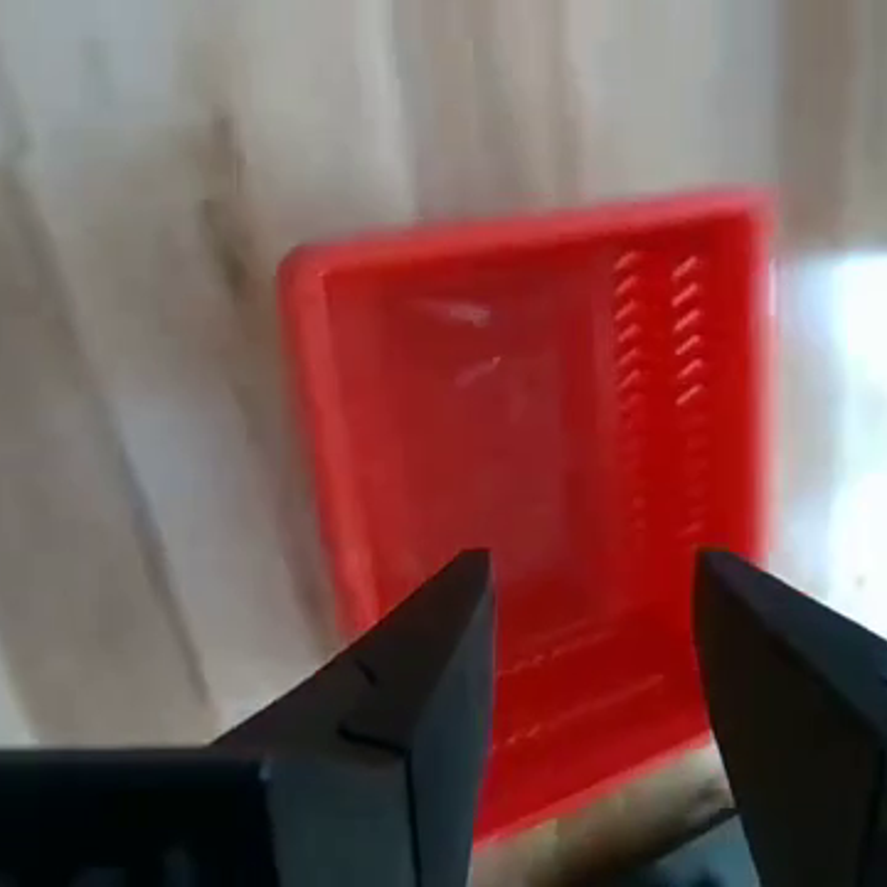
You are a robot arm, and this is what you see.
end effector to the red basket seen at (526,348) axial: 5.8 in
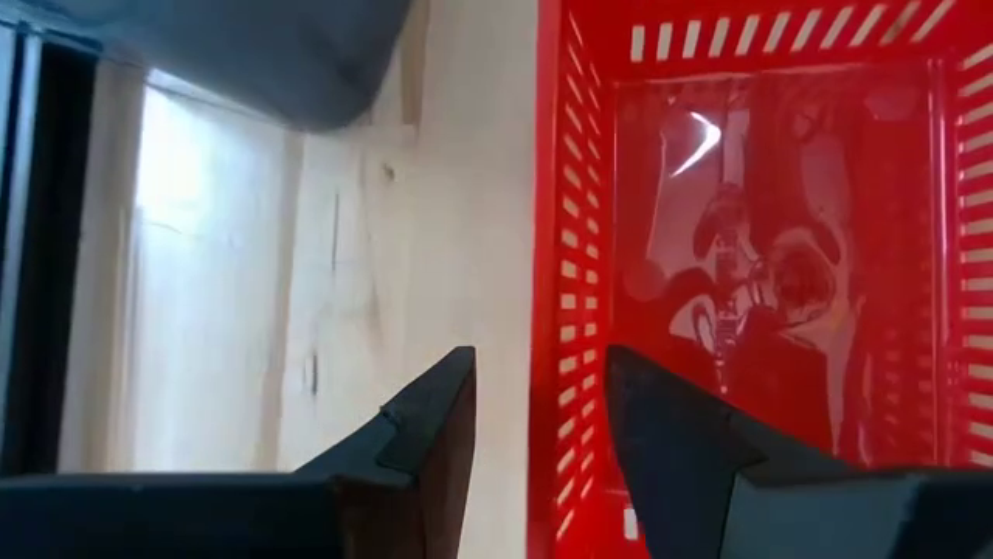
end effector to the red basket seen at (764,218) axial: 1.6 in
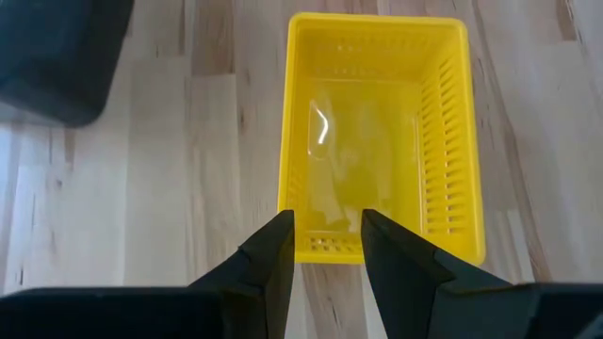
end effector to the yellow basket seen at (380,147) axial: 5.6 in
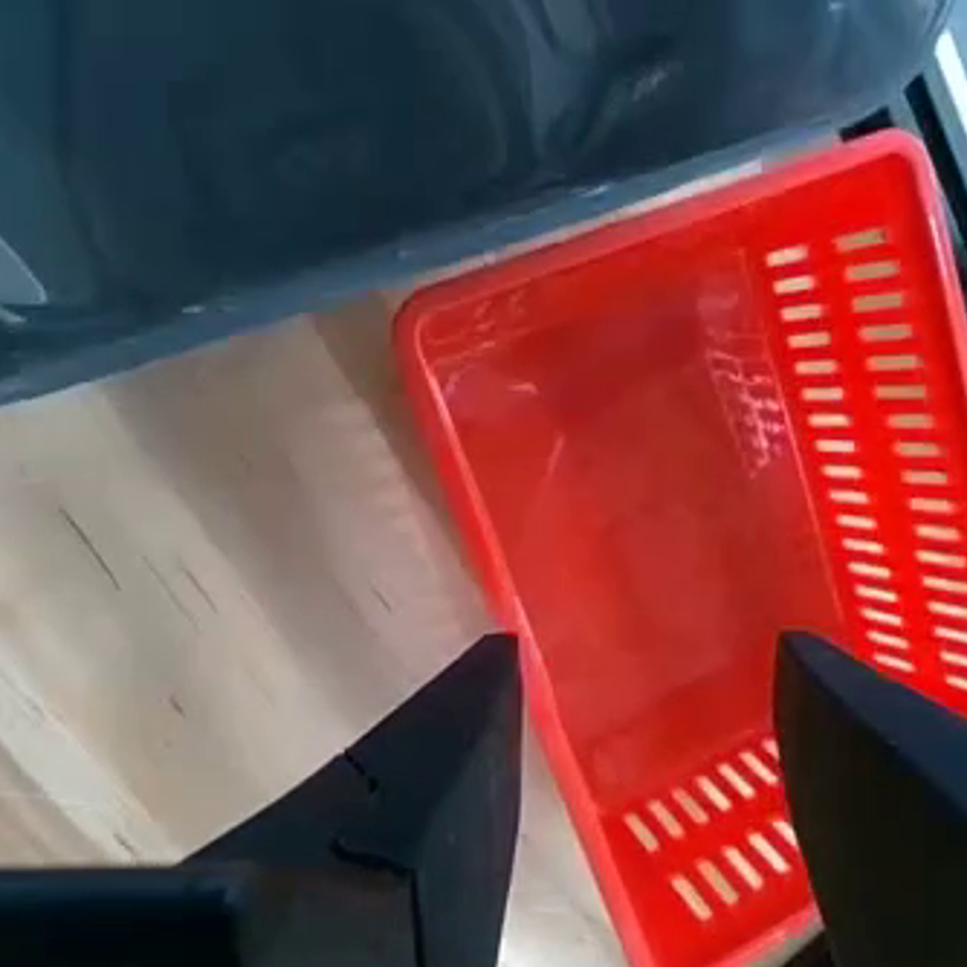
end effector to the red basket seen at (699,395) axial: 5.5 in
